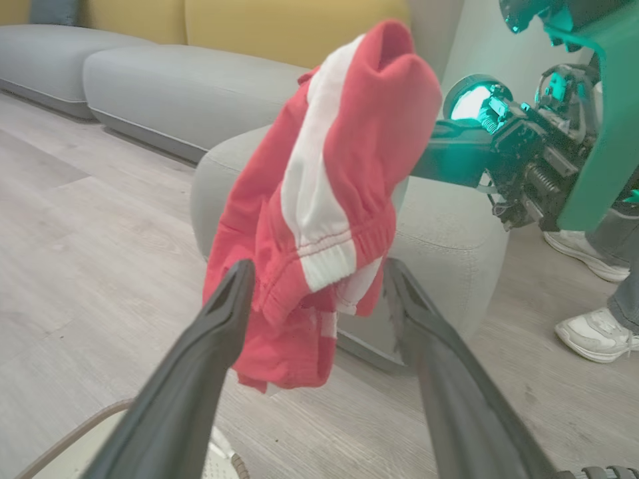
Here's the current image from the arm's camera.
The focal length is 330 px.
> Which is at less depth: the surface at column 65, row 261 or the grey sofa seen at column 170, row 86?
surface at column 65, row 261
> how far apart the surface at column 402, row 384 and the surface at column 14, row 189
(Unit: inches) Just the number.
52.8
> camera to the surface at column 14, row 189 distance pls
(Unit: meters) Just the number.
1.071
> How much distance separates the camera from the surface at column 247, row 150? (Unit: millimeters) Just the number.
602
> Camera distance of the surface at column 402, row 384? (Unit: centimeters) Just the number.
64.2
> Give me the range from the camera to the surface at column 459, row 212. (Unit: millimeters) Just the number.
487
